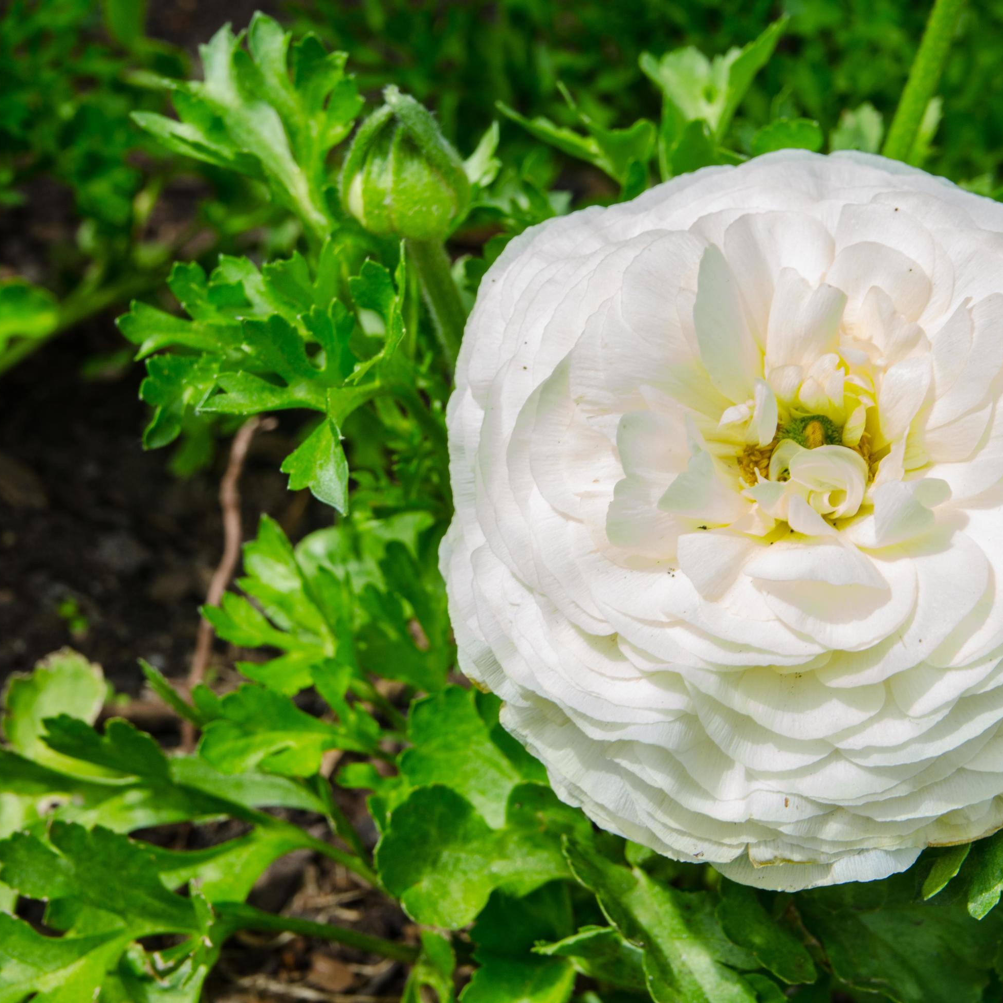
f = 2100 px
Please tell me the depth of the flower stalk at pixel (439, 296) as seen from the camera.
Answer:
11.5 inches
Estimate the distance from the camera to the dry stick.
Answer:
15.0 inches
Compared with the green flower bud at pixel (403, 173), is the green stem at pixel (64, 322) closer to the camera? Answer yes or no.
Answer:
no
What's the range from the camera to the spot at pixel (784, 371)?
Answer:
9.9 inches
